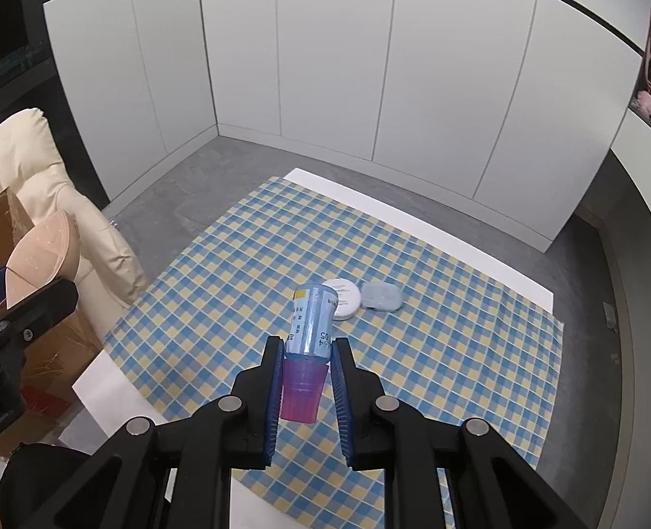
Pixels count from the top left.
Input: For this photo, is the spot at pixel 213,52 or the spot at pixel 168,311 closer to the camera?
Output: the spot at pixel 168,311
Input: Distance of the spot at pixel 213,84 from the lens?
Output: 127 centimetres
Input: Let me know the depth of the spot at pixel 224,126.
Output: 147 centimetres
